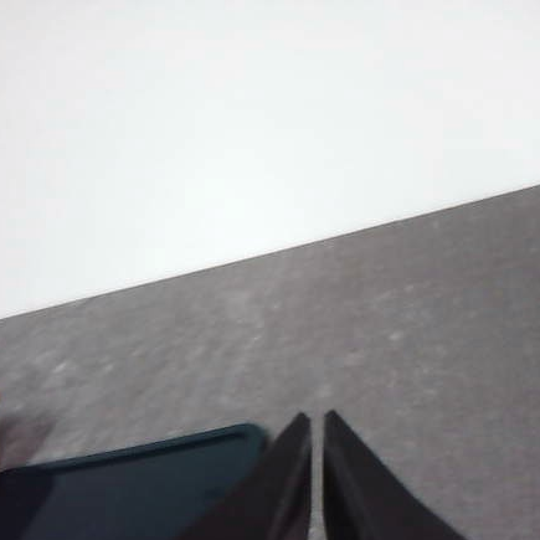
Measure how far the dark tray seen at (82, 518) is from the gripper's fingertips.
0.374 metres.
